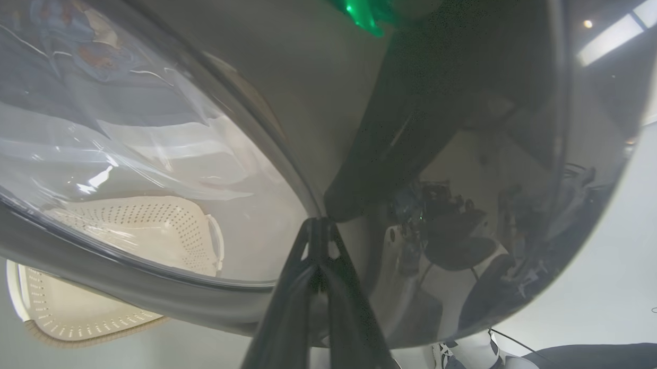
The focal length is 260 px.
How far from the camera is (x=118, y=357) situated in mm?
450

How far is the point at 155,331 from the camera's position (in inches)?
19.96

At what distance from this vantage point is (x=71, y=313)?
16.34 inches

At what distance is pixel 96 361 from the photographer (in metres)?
0.428

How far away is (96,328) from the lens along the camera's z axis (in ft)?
1.445
